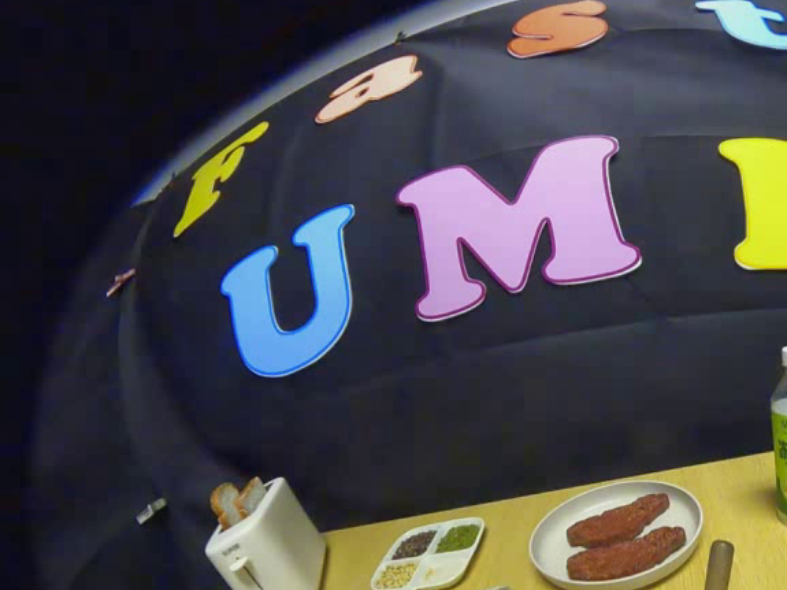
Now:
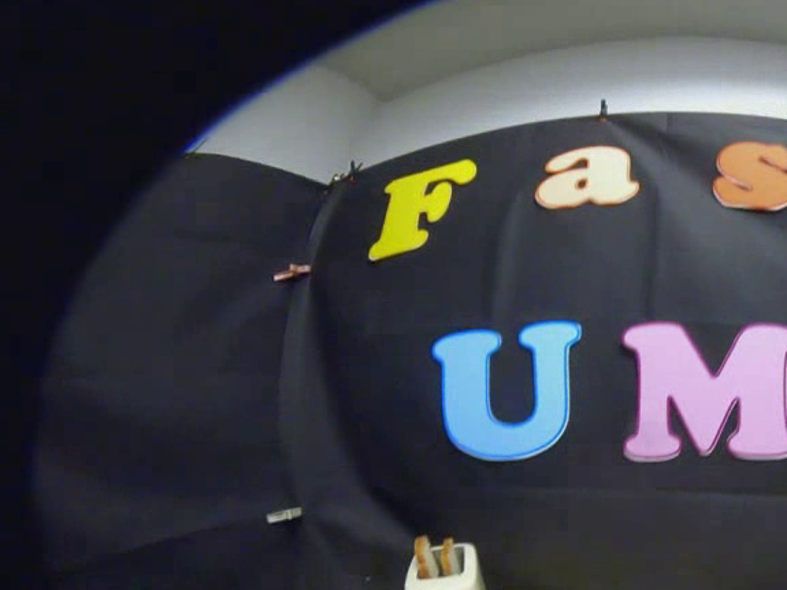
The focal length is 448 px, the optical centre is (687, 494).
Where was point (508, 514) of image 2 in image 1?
[317, 430]
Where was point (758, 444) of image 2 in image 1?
[586, 265]
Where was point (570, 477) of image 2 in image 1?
[371, 367]
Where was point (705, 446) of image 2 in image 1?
[515, 282]
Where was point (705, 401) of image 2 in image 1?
[505, 232]
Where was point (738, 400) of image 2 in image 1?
[547, 221]
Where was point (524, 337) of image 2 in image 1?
[298, 237]
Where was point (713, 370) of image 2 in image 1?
[510, 197]
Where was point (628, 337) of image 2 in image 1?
[404, 194]
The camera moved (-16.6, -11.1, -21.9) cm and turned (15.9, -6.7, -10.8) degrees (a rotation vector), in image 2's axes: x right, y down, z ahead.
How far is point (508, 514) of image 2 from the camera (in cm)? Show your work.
Match in image 1: (317, 430)
Lens distortion: too large to triangulate
Depth by eye ≈ 89.0 cm
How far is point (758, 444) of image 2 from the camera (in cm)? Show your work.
Match in image 1: (586, 265)
Lens distortion: too large to triangulate
Depth by eye ≈ 87.9 cm
